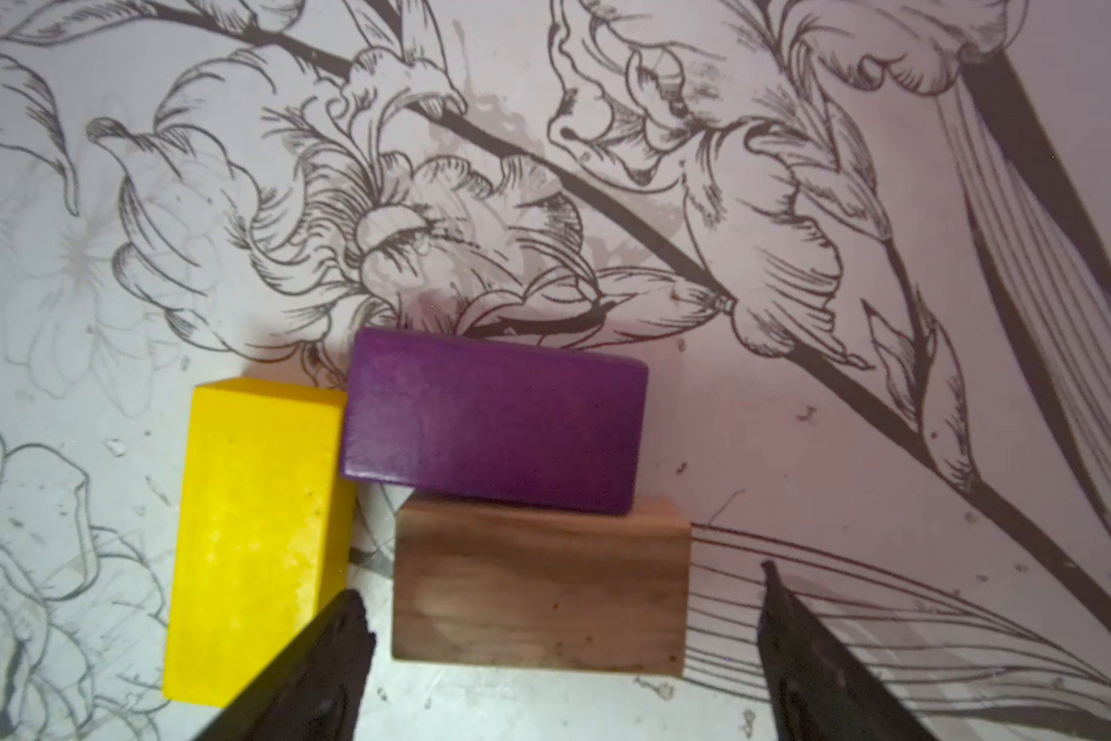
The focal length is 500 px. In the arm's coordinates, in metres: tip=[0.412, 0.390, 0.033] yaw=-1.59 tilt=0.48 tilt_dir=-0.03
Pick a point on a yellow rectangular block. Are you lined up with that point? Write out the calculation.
Yellow rectangular block: at (266, 494)
Where the gripper would land: (563, 602)
Offset right in the image ≈ -0.060 m
Offset up in the image ≈ 0.021 m
Image right, in the arm's axes = (cos(yaw), sin(yaw)) = (cos(-1.59), sin(-1.59)) = (-0.019, -1.000)
Image up, in the arm's axes = (-sin(yaw), cos(yaw)) = (1.000, -0.019)
Move = offset right × image right + offset up × image up = -0.060 × (-0.019, -1.000) + 0.021 × (1.000, -0.019) = (0.022, 0.060) m
Target = tip + move = (0.412, 0.390) + (0.022, 0.060) = (0.434, 0.450) m
Length of the move = √(0.022² + 0.060²) = 0.064 m
Lined up (within 0.02 m)? 0.064 ≥ 0.02, so no
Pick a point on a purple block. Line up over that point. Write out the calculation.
Purple block: at (477, 420)
Where the gripper would land: (563, 602)
Offset right in the image ≈ -0.018 m
Offset up in the image ≈ 0.036 m
Image right, in the arm's axes = (cos(yaw), sin(yaw)) = (cos(-1.59), sin(-1.59)) = (-0.019, -1.000)
Image up, in the arm's axes = (-sin(yaw), cos(yaw)) = (1.000, -0.019)
Move = offset right × image right + offset up × image up = -0.018 × (-0.019, -1.000) + 0.036 × (1.000, -0.019) = (0.036, 0.017) m
Target = tip + move = (0.412, 0.390) + (0.036, 0.017) = (0.448, 0.407) m
Length of the move = √(0.036² + 0.017²) = 0.040 m
Lined up before the move (within 0.02 m)? 0.040 ≥ 0.02, so no
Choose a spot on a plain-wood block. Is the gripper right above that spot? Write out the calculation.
Plain-wood block: at (521, 586)
Where the gripper would land: (563, 602)
Offset right in the image ≈ -0.009 m
Offset up in the image ≈ 0.004 m
Image right, in the arm's axes = (cos(yaw), sin(yaw)) = (cos(-1.59), sin(-1.59)) = (-0.019, -1.000)
Image up, in the arm's axes = (-sin(yaw), cos(yaw)) = (1.000, -0.019)
Move = offset right × image right + offset up × image up = -0.009 × (-0.019, -1.000) + 0.004 × (1.000, -0.019) = (0.004, 0.009) m
Target = tip + move = (0.412, 0.390) + (0.004, 0.009) = (0.416, 0.399) m
Length of the move = √(0.004² + 0.009²) = 0.010 m
Lined up (within 0.02 m)? 0.010 < 0.02, so yes
